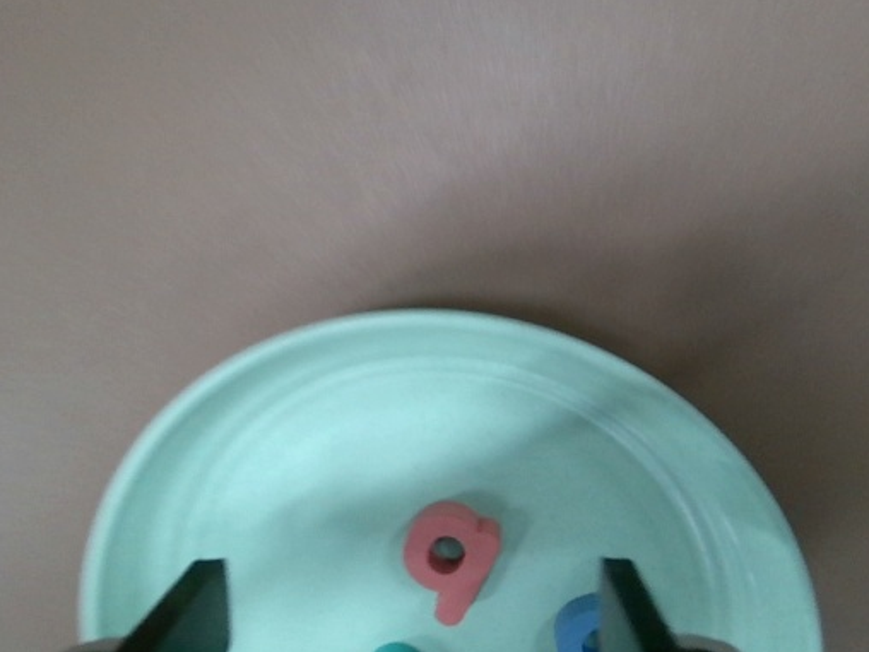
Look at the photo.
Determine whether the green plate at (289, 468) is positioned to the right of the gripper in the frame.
no
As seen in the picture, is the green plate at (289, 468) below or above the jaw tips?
The green plate at (289, 468) appears above the jaw tips in the picture.
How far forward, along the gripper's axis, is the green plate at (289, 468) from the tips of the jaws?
0.025 m ahead.
